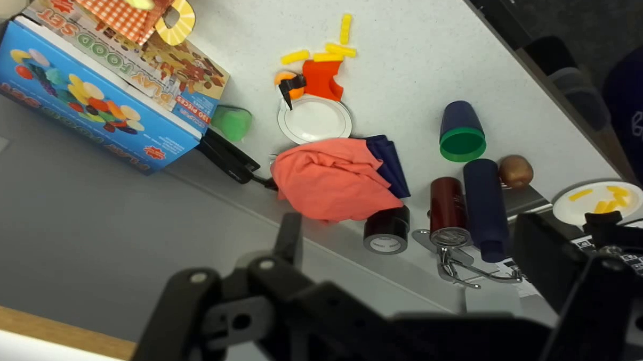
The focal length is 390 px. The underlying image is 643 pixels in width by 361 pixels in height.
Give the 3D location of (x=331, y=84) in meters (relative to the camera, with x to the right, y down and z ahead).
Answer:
(0.018, -0.176, 0.711)

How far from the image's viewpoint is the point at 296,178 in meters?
0.873

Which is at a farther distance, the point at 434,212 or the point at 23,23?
the point at 434,212

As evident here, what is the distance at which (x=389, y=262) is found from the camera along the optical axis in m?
1.172

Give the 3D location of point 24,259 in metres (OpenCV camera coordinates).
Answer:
(-0.477, 0.127, 0.640)

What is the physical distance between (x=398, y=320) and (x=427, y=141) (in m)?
0.763

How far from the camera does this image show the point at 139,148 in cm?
68.1

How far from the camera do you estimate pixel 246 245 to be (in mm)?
917

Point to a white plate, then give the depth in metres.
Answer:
(314, 119), 0.790 metres

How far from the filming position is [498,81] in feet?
2.229

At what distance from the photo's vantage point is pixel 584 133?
2.469 ft

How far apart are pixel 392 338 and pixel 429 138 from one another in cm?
77.3

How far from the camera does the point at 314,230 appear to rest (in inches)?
41.42

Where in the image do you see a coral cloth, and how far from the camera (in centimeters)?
(332, 179), 88.2 centimeters

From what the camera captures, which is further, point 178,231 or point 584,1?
point 584,1

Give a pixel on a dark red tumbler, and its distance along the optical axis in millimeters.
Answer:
(448, 206), 858 millimeters

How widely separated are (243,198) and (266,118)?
233 mm

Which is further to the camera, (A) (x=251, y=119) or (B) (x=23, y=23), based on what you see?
(A) (x=251, y=119)

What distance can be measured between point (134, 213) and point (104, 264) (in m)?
0.111

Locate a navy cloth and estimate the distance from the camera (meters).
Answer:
(388,166), 0.874 meters

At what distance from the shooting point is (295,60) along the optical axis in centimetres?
69.8
